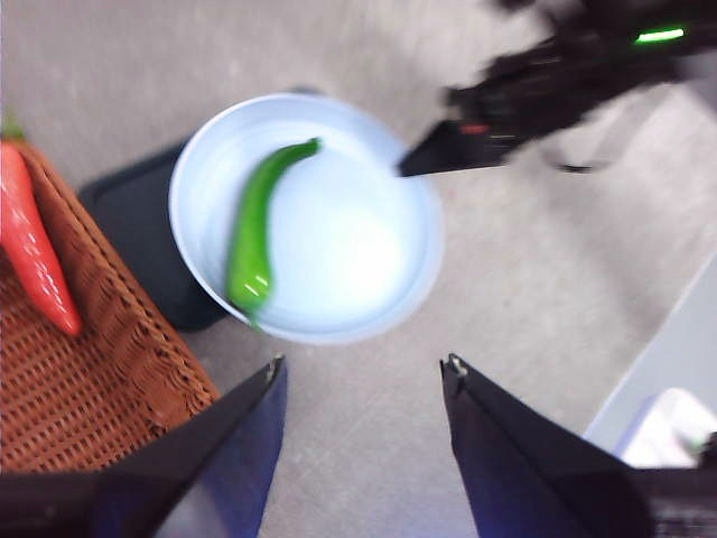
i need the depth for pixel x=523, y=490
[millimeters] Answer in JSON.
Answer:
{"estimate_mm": 82}
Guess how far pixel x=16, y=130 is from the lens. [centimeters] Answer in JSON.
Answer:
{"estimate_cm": 38.9}
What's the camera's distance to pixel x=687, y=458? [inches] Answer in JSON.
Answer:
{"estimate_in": 18.3}
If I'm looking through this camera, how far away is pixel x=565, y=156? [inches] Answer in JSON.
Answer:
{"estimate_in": 24.1}
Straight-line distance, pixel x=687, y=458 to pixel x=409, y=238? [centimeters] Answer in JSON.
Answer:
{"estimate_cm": 32.4}
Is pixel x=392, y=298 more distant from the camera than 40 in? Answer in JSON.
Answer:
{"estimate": false}
